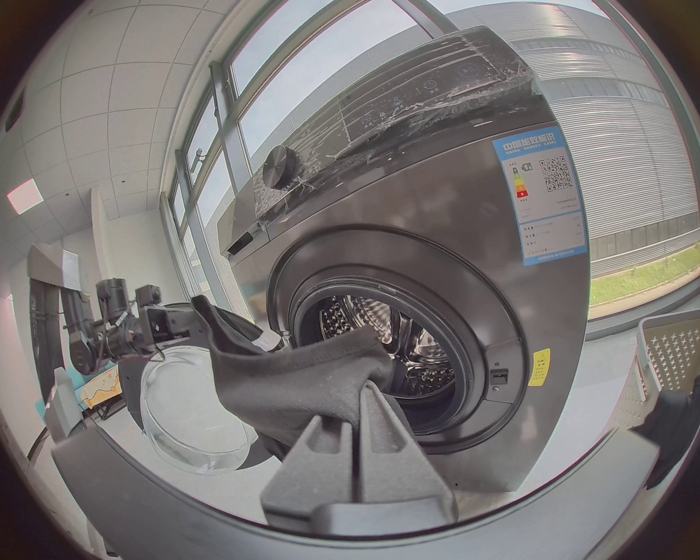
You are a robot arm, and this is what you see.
Figure out whether point (178, 229) or point (505, 271) is nearer the camera. Use a full sentence.
Between point (505, 271) and point (178, 229), the one that comes first in depth is point (505, 271).
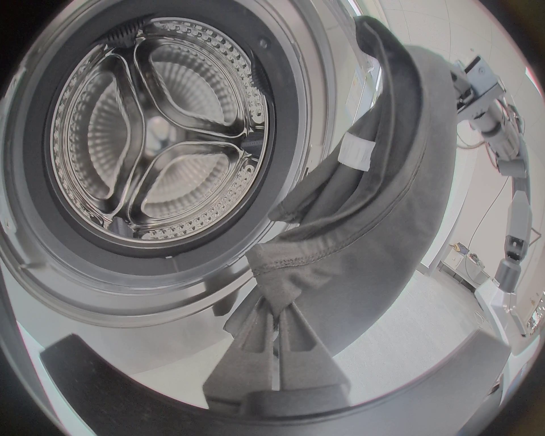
Figure out whether point (206, 157) or point (140, 173) is nearer the camera. Use a full sentence.
Between point (140, 173) and point (206, 157), the one that comes first in depth is point (140, 173).
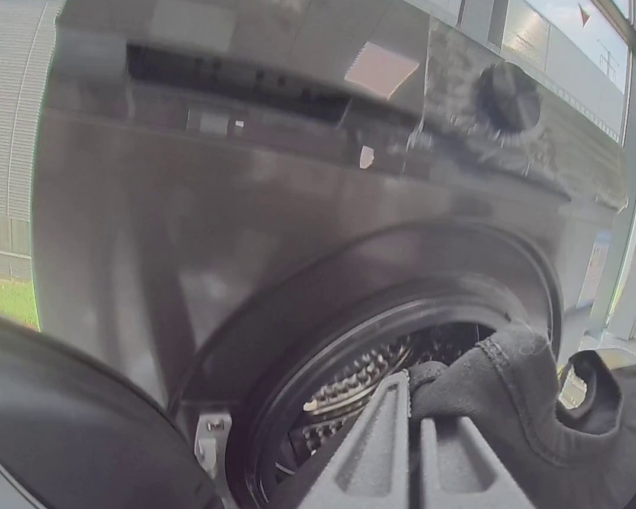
Figure out whether point (602, 14) or point (513, 82) is nearer the camera. Use a full sentence.
Between point (513, 82) and point (602, 14), the one that comes first in depth is point (513, 82).
